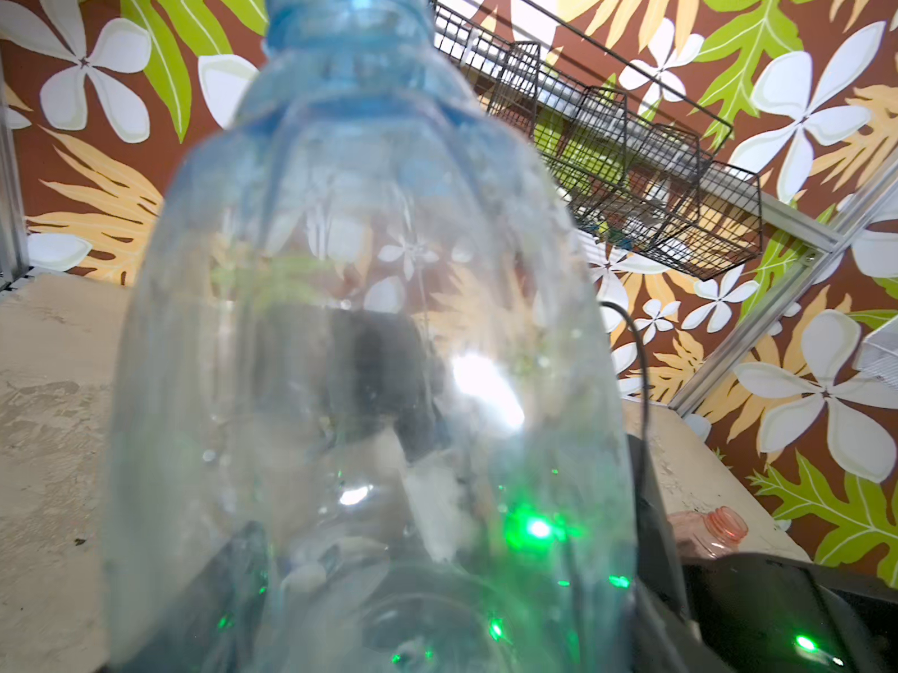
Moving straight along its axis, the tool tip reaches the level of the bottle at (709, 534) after 178 mm.
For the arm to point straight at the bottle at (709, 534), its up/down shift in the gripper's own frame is 236 mm down.
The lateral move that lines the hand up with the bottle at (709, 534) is 284 mm right.
